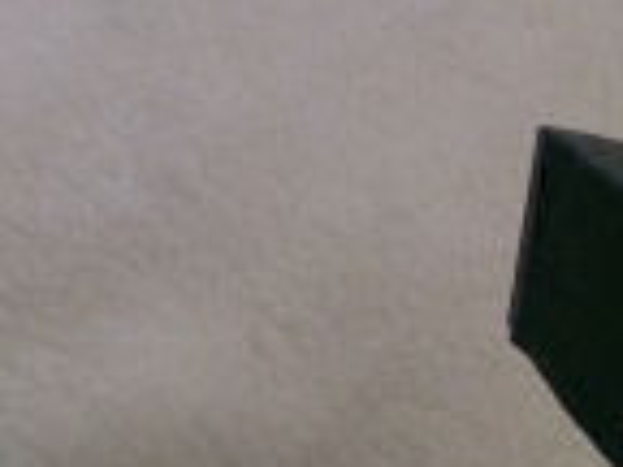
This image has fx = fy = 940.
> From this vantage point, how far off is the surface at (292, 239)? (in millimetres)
156 mm
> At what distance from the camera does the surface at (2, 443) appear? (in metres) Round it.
0.13 m
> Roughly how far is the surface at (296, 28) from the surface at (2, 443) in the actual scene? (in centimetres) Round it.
9 cm
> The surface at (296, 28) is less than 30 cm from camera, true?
yes
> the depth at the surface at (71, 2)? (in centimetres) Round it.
17 cm
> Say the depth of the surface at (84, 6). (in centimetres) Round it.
17 cm
